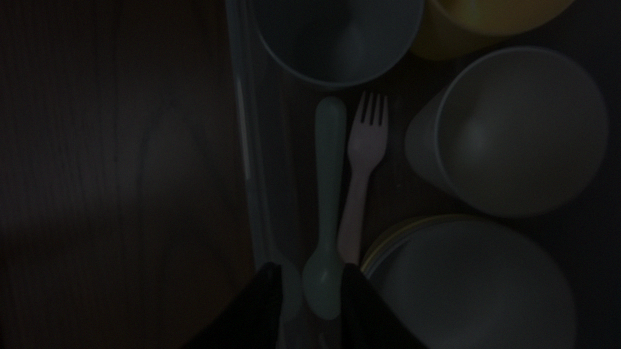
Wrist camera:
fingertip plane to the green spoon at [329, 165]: 12.7 cm
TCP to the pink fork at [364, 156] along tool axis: 13.2 cm
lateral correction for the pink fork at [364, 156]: right by 3.8 cm
